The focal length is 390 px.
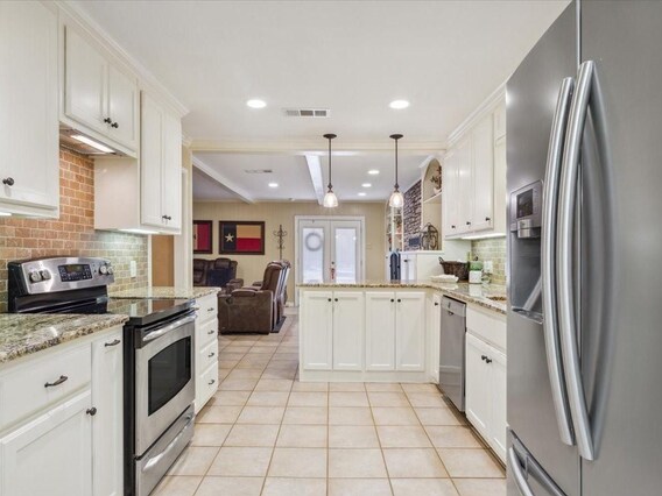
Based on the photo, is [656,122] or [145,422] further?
[145,422]

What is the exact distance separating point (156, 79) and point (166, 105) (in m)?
0.27

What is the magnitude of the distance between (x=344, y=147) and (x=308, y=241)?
515cm

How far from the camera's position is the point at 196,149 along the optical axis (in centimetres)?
419

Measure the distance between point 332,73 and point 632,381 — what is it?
2.50 m

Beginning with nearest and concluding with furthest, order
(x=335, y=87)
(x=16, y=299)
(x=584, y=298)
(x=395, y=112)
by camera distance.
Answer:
(x=584, y=298) → (x=16, y=299) → (x=335, y=87) → (x=395, y=112)

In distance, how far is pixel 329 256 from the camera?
30.5 feet

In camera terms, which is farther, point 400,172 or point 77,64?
point 400,172

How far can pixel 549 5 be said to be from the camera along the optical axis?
77.0 inches

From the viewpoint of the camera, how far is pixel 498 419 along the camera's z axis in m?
2.21

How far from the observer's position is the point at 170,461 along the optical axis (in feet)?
6.75

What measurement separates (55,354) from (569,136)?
1.60 m

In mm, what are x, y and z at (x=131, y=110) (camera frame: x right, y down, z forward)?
(-1285, -886, 2450)

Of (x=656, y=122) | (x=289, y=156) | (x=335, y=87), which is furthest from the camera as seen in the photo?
(x=289, y=156)

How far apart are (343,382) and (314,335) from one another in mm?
509

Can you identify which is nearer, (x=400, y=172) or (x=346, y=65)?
(x=346, y=65)

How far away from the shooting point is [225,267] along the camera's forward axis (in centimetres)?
876

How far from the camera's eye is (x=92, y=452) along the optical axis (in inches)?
58.9

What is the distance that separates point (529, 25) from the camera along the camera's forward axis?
2.13 m

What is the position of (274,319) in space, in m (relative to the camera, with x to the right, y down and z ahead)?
(-0.88, 1.11, 6.01)

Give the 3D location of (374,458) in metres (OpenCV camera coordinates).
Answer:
(0.25, 1.23, 2.30)

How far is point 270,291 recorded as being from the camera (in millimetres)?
5774

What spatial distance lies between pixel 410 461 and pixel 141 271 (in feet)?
8.12
